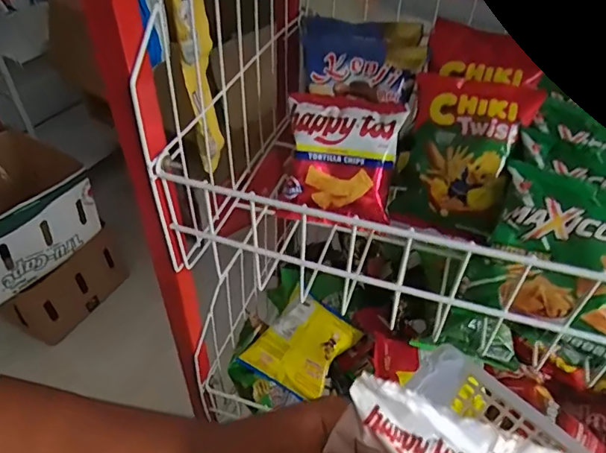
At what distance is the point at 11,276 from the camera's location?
1.043m

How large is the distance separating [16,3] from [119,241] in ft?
3.128

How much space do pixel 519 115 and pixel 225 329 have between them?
44.5cm

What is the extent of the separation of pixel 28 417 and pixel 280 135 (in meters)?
0.452

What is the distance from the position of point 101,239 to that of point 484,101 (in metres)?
1.036

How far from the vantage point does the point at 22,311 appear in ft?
3.807

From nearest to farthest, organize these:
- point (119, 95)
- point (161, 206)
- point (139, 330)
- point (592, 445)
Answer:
point (119, 95)
point (161, 206)
point (592, 445)
point (139, 330)

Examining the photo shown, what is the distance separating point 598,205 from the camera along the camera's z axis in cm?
38.9

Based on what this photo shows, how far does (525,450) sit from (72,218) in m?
1.129

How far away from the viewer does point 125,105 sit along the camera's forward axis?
1.123ft

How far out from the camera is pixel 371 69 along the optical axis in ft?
1.701

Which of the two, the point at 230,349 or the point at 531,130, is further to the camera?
the point at 230,349

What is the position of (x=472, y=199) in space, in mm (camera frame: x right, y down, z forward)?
(169, -27, 470)

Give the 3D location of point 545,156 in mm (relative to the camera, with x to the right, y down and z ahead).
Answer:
(230, -67, 449)

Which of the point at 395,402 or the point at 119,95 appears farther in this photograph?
the point at 119,95

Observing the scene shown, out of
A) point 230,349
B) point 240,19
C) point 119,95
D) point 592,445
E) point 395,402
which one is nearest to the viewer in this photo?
point 395,402

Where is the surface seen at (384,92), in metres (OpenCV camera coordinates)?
(0.089, -0.146, 0.514)

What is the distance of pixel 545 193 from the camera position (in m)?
0.400

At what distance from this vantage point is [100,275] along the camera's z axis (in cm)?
127.1

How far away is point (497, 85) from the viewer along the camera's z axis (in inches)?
19.07

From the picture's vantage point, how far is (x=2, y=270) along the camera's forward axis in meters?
1.018

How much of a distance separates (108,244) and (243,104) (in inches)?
34.57

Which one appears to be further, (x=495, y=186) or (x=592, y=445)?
(x=592, y=445)
